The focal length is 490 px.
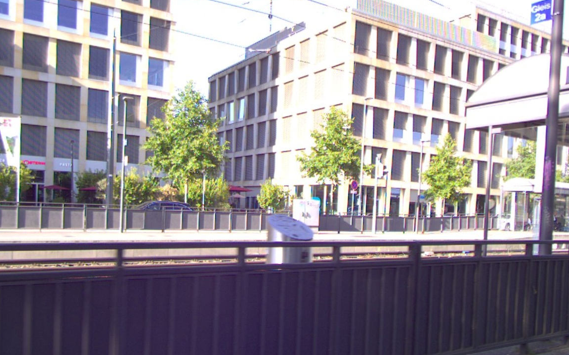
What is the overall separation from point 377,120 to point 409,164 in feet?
20.1

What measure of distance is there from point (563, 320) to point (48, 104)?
44.5 meters

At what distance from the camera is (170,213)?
18201mm

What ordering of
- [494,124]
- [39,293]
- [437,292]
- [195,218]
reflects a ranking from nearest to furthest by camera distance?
[437,292]
[39,293]
[494,124]
[195,218]

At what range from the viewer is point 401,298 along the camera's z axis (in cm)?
348

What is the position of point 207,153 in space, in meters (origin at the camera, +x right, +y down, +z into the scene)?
(-4.74, -1.42, 29.67)

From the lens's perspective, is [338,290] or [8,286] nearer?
[338,290]

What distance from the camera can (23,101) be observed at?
41.0m

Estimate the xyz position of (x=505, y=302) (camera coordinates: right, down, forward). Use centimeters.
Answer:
(186, 102, 422)

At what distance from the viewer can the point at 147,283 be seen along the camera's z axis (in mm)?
5837

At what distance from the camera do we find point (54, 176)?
46.6 m

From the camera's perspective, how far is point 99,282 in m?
5.71

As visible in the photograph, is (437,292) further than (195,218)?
No

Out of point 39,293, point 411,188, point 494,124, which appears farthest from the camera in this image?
point 411,188

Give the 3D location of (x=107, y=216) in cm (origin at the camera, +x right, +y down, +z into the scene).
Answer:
(-627, 131, 1684)

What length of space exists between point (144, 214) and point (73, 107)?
30.2 m

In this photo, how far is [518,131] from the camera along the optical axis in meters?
7.42

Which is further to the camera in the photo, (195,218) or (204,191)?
(204,191)

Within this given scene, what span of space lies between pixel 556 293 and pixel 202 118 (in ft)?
91.0

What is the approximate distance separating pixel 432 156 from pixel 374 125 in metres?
6.81

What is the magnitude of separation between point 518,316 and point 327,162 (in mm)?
31717

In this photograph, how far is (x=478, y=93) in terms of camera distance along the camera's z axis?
6.59m

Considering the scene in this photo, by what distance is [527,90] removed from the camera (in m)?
6.00
